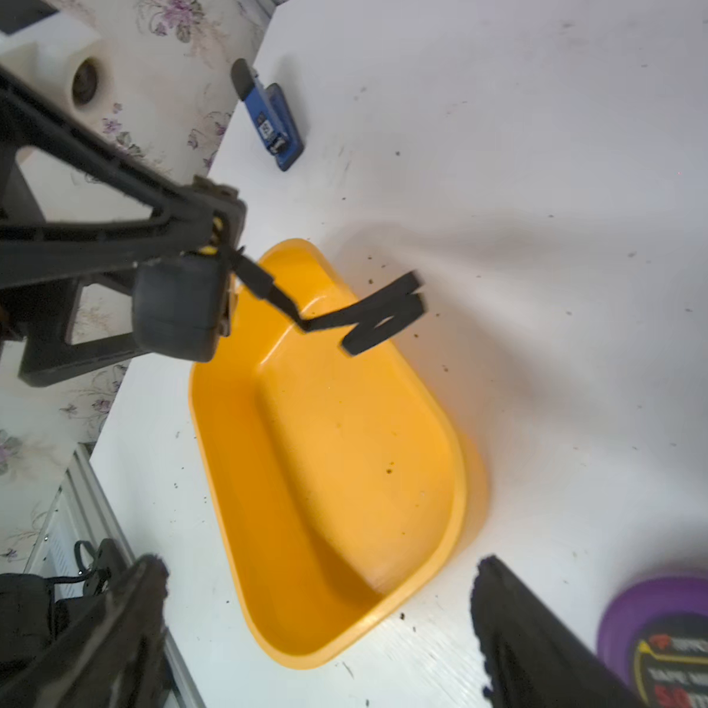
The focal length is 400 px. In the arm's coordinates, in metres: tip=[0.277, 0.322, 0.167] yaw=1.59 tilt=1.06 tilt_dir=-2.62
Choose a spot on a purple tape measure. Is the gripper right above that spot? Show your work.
Purple tape measure: at (701, 642)
Going straight down, the gripper lands at: (512, 556)
Offset right in the image ≈ 0.066 m
Offset up in the image ≈ -0.022 m
Image right, in the arm's axes = (cos(yaw), sin(yaw)) = (cos(1.59), sin(1.59)) = (-0.019, 1.000)
Image up, in the arm's axes = (-sin(yaw), cos(yaw)) = (-1.000, -0.019)
Move = offset right * image right + offset up * image up = 0.066 * (-0.019, 1.000) + (-0.022) * (-1.000, -0.019) = (0.021, 0.066) m
New position = tip + move = (0.277, 0.322) + (0.021, 0.066) = (0.298, 0.388) m
Length of the move = sqrt(0.021^2 + 0.066^2) = 0.069 m
Lined up (within 0.02 m)? 0.069 >= 0.02, so no
